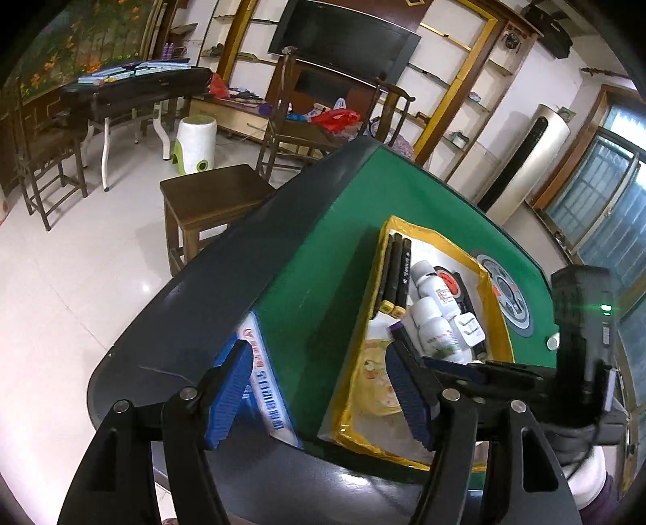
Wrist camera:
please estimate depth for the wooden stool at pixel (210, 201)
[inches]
approx. 26.6 in
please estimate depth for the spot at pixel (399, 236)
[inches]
approx. 12.8 in
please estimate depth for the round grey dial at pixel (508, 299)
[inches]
approx. 15.9 in
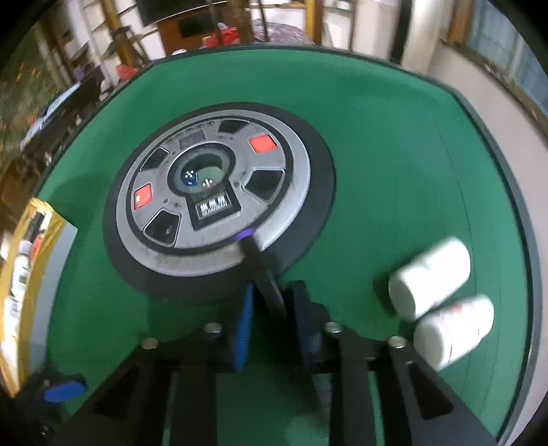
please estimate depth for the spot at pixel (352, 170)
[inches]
approx. 6.7 in
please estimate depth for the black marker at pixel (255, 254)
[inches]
approx. 5.4 in
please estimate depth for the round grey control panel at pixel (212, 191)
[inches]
approx. 6.6 in
